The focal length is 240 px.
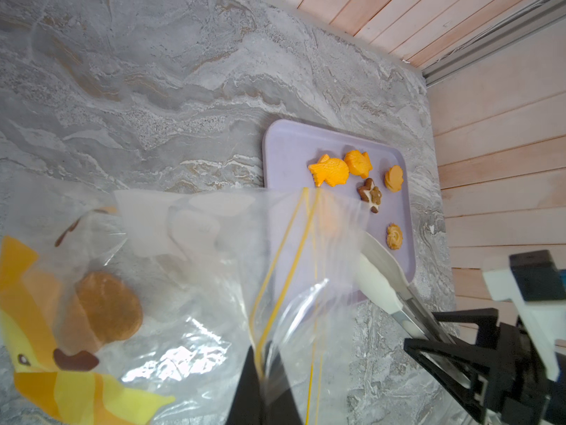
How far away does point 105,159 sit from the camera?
0.581 feet

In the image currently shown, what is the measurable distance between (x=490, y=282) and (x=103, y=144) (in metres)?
0.339

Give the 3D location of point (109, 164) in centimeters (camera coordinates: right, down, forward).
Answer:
(-13.9, -3.6, 17.8)

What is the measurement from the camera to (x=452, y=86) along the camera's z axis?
587mm

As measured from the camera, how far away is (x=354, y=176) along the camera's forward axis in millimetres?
371

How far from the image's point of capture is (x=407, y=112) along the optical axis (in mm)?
497

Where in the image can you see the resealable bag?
[187,294]

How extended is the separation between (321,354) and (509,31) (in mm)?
649

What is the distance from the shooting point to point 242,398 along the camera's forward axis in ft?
0.216

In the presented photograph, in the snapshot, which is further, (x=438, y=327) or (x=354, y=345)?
(x=354, y=345)

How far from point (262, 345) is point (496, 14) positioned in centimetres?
66.2

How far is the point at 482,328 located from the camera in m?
0.274

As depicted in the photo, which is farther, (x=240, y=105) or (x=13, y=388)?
(x=240, y=105)

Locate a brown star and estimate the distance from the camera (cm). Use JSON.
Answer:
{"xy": [370, 195], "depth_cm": 37.1}

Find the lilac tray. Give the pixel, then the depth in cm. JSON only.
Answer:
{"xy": [289, 147], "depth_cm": 29.1}

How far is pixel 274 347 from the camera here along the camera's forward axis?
0.288 feet

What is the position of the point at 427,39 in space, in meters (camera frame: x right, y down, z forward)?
(0.278, -0.315, 0.495)

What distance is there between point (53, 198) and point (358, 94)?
41.3cm

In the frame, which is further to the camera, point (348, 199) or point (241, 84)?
point (348, 199)

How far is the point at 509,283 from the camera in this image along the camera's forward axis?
0.210m
